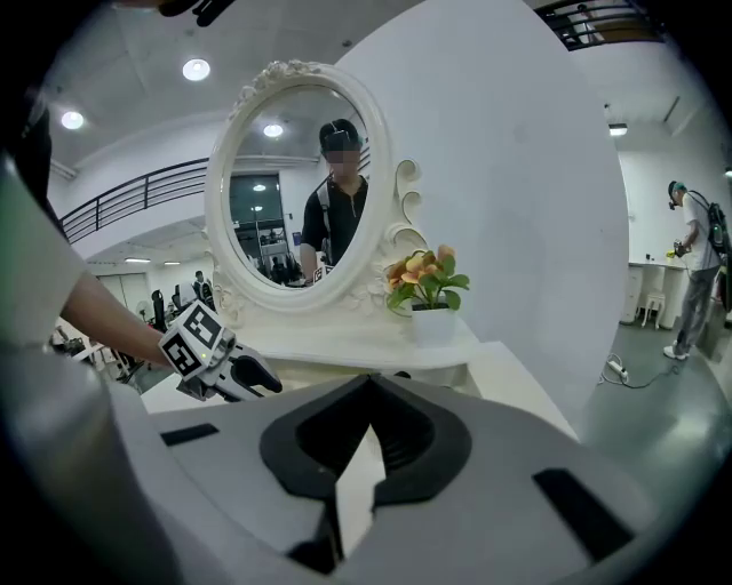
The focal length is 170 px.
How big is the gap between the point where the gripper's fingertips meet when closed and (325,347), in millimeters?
227

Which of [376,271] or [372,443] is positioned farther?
[376,271]

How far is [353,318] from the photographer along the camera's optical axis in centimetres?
38.6

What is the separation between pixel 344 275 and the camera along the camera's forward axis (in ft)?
1.151

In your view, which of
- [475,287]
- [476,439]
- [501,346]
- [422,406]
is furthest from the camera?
[475,287]

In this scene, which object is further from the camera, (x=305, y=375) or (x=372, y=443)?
(x=305, y=375)

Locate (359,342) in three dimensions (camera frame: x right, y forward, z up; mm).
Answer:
(-19, 317, -96)

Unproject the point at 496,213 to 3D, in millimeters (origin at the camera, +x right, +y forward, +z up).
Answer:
(334, 373, 206)

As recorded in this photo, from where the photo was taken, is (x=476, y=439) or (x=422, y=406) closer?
(x=476, y=439)

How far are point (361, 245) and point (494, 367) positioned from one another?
364 mm

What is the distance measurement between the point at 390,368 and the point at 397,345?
49 millimetres

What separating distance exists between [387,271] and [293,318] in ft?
0.857

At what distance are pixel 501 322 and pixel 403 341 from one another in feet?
1.070

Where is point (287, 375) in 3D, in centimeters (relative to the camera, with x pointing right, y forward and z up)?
(-19.9, 37.2, -20.4)

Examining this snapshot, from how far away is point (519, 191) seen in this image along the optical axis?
0.318 m

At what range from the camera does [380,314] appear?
1.209 ft

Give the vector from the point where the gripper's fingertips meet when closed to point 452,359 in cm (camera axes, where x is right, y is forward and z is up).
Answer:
(12.6, 12.0, -4.5)

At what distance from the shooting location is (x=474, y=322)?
43.5 centimetres

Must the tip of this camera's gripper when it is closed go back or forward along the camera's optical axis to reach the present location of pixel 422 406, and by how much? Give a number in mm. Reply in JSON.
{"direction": "back", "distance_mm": 44}

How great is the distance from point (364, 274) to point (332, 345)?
0.154 metres

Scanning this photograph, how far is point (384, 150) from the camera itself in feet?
0.902

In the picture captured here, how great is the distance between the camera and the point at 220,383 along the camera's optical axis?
184 millimetres

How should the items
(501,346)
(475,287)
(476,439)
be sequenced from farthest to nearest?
(475,287)
(501,346)
(476,439)

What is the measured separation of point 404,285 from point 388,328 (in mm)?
129

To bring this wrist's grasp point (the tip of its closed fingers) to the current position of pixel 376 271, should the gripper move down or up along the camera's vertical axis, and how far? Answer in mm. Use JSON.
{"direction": "up", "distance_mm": 93}

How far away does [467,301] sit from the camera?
433mm

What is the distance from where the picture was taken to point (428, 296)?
0.835ft
